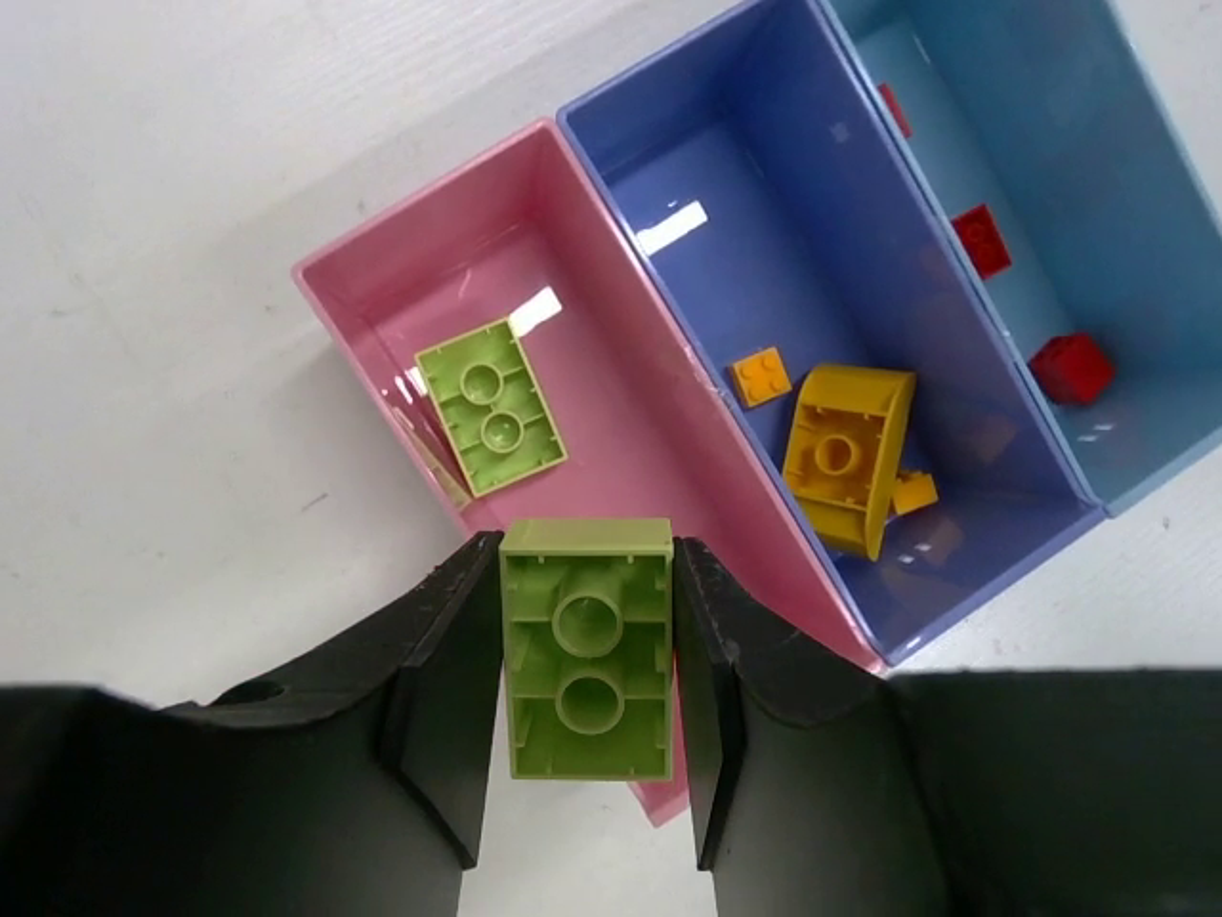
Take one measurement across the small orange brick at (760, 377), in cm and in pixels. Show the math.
Physical span ≈ 1.6 cm
Opposite edges: (751, 355), (769, 399)
Span in pixels = √((769 - 751)² + (399 - 355)²) = 48 px
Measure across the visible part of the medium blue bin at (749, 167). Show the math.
Physical span ≈ 16.4 cm
Opposite edges: (681, 42), (1002, 586)
Span in pixels = √((1002 - 681)² + (586 - 42)²) = 632 px
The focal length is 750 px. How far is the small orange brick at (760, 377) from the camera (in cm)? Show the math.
Depth = focal length · physical span / span in pixels = 750 · 1.6 / 48 = 25.0 cm
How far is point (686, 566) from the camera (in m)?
0.12
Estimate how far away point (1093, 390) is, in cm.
26.1
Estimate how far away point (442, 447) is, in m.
0.23
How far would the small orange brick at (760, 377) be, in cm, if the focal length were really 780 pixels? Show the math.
Depth = focal length · physical span / span in pixels = 780 · 1.6 / 48 = 26.0 cm
